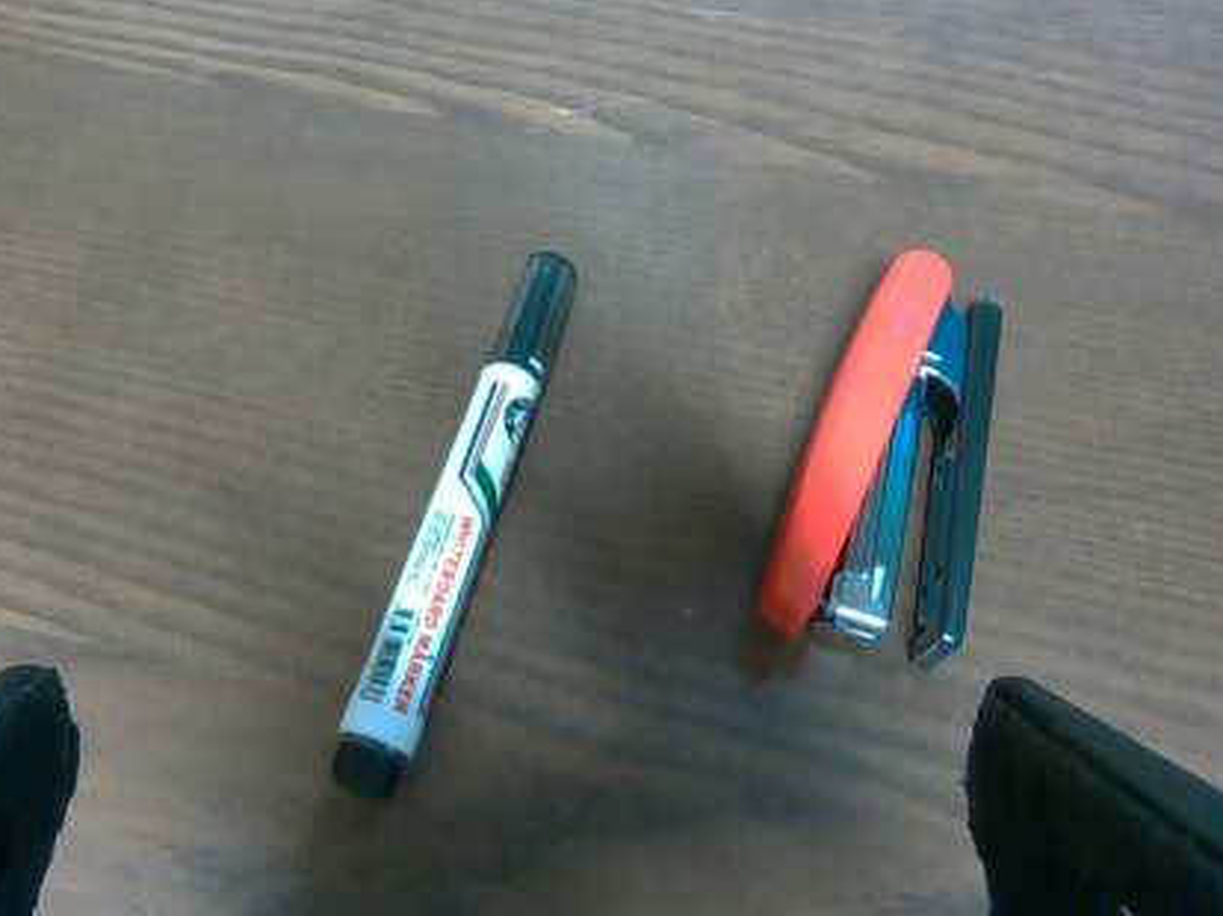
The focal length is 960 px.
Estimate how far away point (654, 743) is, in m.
0.199
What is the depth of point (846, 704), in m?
0.203
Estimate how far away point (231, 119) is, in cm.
30.1
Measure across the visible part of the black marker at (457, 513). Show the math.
Actual size ≈ 13.8 cm
Edges: (359, 792), (549, 254)
Apparent size = sqrt((549 - 359)^2 + (792 - 254)^2) = 571 px
